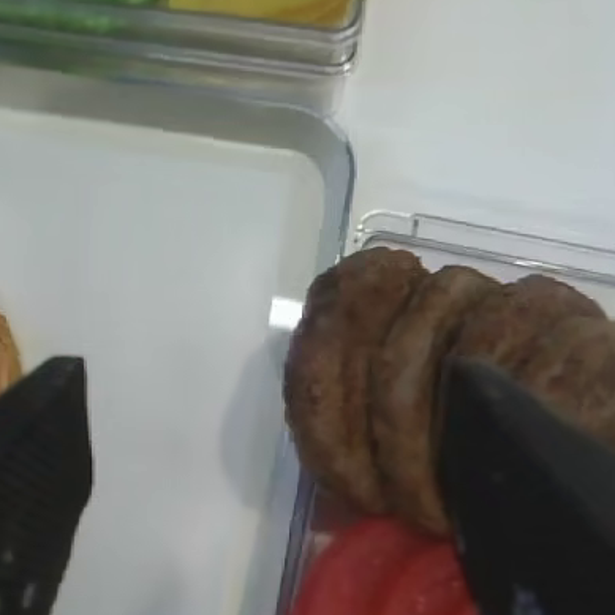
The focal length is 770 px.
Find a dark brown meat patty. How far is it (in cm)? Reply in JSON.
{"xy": [501, 331], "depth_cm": 24.0}
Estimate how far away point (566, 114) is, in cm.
33.4
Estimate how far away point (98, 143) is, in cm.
33.6
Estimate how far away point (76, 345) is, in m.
0.308
